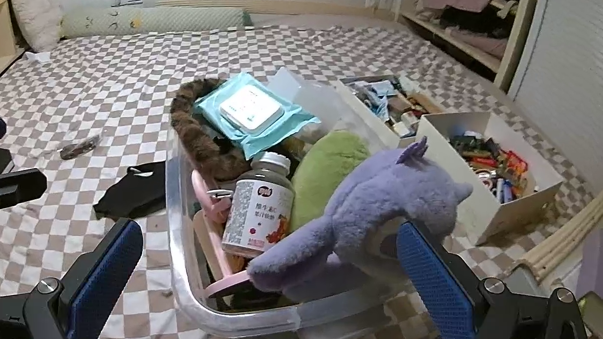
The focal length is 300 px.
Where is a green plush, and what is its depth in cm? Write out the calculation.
Position in the image: (327, 170)
Edge pixels: (292, 210), (355, 133)
Size in the image = √((355 − 292)² + (210 − 133)²) = 99 px
True size ≈ 11.7 cm
Distance from the camera = focal length × true size / size in the image = 300 × 11.7 / 99 = 35.5 cm
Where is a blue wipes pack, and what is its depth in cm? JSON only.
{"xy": [251, 111], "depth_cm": 38.1}
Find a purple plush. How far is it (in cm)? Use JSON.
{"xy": [371, 223], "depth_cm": 19.2}
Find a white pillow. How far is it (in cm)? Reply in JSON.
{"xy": [34, 13], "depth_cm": 88.8}
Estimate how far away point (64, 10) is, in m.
1.172
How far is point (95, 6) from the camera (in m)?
1.214
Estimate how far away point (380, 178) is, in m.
0.206
